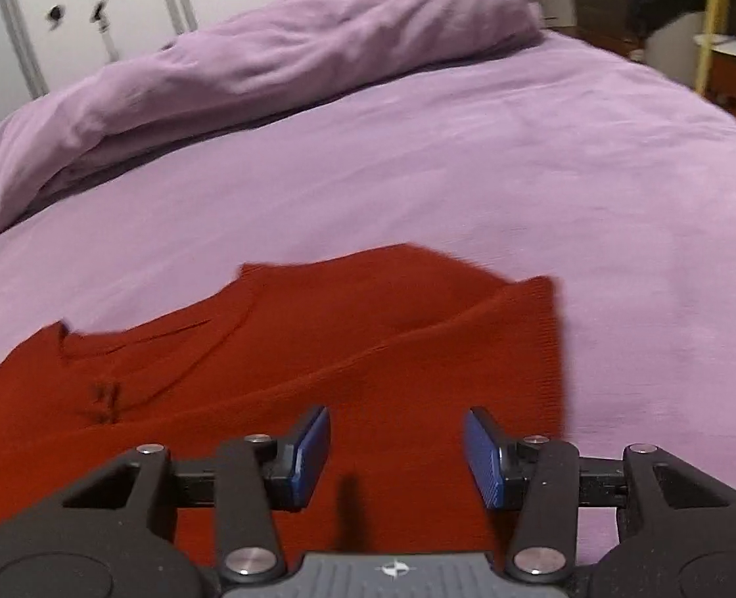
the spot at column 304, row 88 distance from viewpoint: 63.2 cm
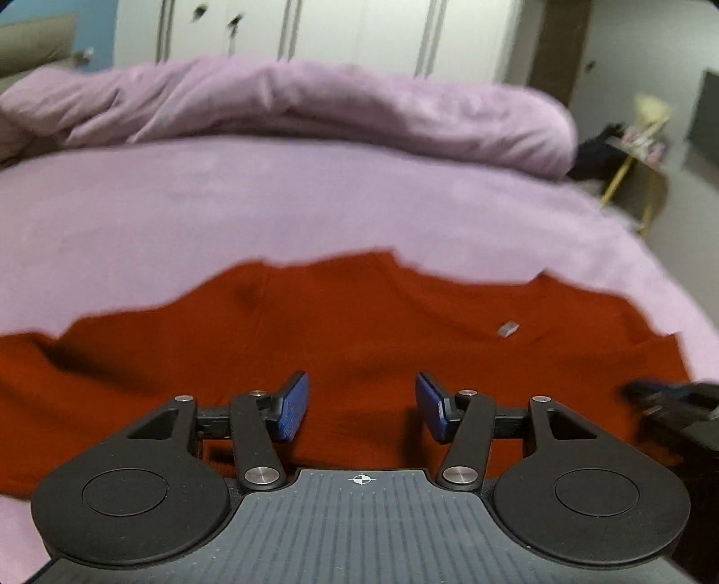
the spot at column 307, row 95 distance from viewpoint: 56.5 cm
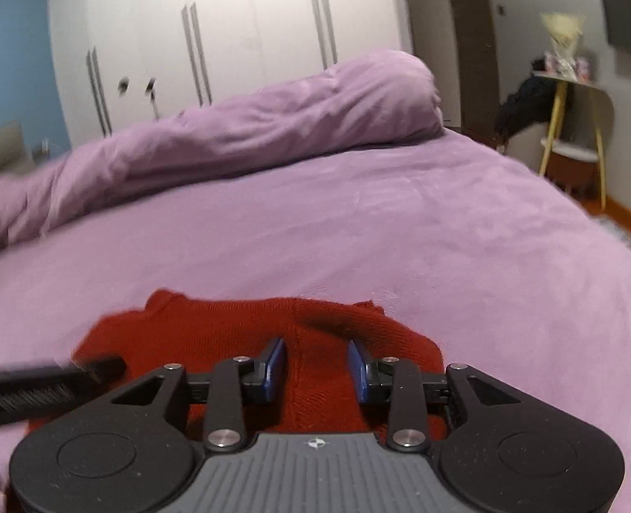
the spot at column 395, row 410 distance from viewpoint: 6.5 cm
